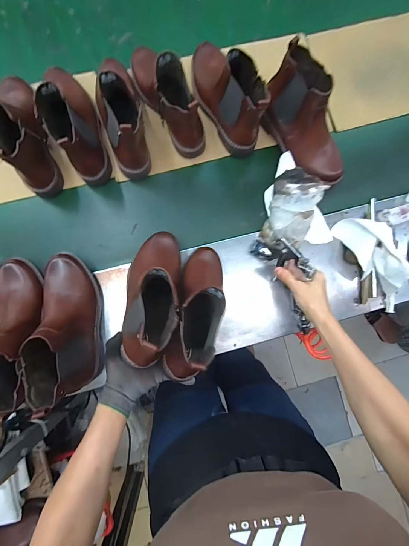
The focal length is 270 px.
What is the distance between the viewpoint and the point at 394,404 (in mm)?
358

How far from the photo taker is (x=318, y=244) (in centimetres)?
59.5

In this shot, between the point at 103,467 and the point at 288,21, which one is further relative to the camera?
the point at 288,21

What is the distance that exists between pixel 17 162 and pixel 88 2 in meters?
0.49

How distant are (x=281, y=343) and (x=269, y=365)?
0.12 metres

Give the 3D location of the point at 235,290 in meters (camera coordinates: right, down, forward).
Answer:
(0.068, 0.039, 0.589)

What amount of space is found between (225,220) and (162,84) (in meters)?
0.29

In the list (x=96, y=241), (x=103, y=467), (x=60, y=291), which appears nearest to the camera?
(x=103, y=467)

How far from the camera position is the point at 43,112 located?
469 millimetres

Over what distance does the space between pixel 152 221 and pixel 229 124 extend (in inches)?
10.25

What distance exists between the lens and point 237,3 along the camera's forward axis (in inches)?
26.65

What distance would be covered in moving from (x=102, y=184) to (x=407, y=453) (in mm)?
692

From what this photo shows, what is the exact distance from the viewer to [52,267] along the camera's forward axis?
1.690 ft

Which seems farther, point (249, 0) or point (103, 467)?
point (249, 0)

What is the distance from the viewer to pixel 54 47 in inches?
24.42

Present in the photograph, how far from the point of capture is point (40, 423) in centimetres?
56.3

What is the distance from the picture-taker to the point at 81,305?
1.634ft

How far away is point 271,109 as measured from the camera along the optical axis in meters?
0.57

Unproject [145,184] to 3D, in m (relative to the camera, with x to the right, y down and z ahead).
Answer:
(-0.134, -0.202, 0.620)

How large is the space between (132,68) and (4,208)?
411 mm

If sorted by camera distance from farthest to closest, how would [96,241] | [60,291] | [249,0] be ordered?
[249,0], [96,241], [60,291]

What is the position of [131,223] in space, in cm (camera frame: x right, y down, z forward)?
(-16.4, -11.1, 60.8)

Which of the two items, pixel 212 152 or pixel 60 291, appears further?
pixel 212 152
